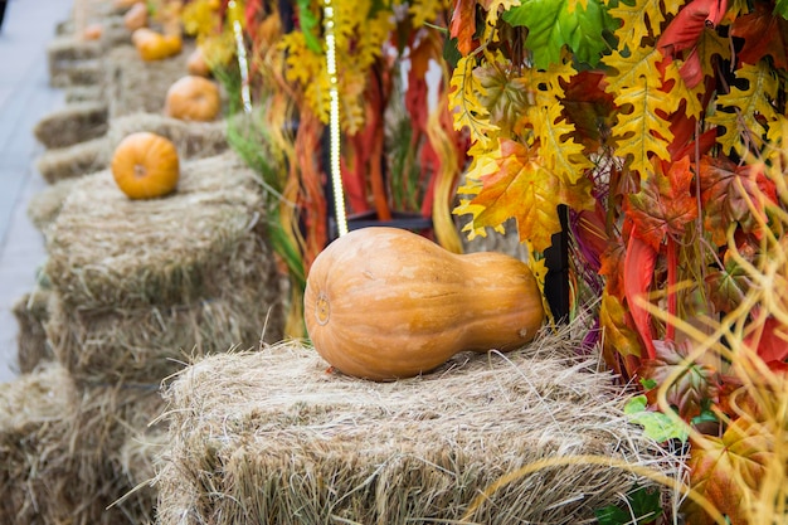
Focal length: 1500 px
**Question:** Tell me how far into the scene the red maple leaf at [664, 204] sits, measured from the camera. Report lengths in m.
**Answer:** 1.80 m.

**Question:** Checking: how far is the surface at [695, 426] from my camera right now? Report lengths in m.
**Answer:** 1.75 m.

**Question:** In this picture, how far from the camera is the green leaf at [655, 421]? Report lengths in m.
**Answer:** 1.78 m.

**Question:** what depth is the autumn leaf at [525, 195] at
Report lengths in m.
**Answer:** 1.92 m.

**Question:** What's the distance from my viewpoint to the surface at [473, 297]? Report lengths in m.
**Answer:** 2.04 m.

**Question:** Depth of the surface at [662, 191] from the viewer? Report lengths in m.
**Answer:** 1.80 m.

